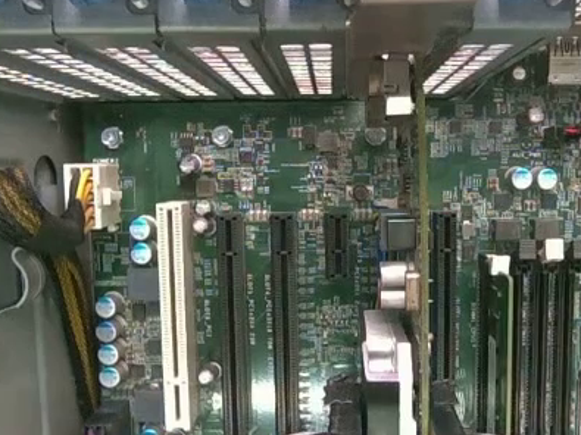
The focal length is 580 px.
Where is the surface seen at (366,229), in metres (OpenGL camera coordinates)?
(0.030, -0.005, -0.223)

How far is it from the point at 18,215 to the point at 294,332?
0.355ft

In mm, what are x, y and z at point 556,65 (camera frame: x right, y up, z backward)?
(95, 55, -198)

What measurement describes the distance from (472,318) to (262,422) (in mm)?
93

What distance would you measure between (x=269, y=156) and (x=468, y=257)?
86mm

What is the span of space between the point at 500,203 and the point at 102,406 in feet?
0.565

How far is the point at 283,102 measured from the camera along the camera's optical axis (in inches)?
8.74

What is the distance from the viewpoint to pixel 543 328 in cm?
21.7

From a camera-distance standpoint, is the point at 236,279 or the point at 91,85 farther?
the point at 236,279

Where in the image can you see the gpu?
(391, 360)

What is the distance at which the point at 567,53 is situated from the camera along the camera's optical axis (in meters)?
0.197

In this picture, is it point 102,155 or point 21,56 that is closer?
point 21,56

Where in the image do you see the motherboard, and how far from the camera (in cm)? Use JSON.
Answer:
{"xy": [269, 156], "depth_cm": 22.4}

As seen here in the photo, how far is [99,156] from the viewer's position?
0.753 feet

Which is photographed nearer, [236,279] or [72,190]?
[72,190]

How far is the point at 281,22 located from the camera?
4.49 inches

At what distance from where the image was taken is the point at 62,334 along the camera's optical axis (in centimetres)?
22.4

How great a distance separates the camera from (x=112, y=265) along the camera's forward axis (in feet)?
0.760

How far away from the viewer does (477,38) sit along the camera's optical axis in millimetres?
120
